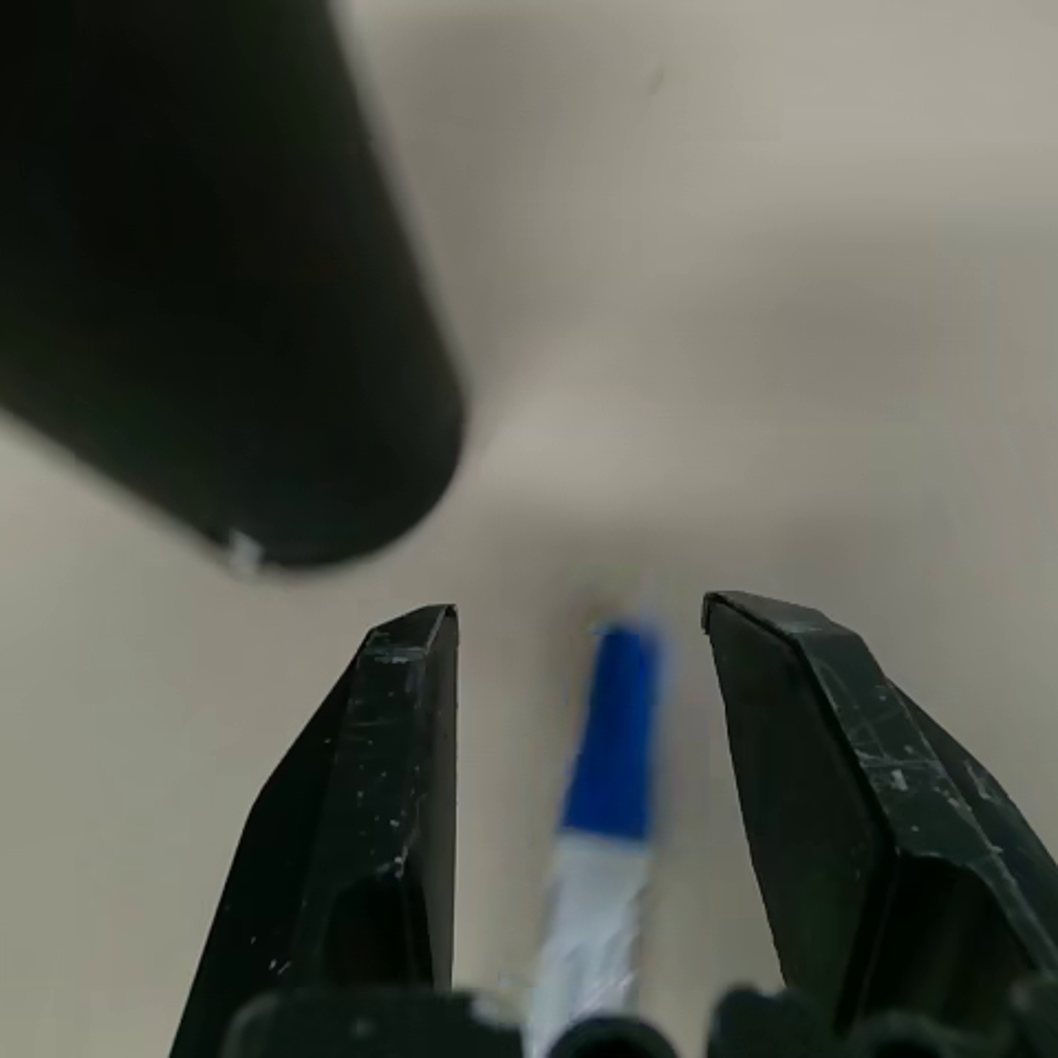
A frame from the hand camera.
how long the blue cap in real life
No need to be exact.
3 centimeters
How broad is the blue cap? No need to be exact.
1 centimeter
how far away is the blue cap from the camera in this shot
No need to be exact.
13 centimeters
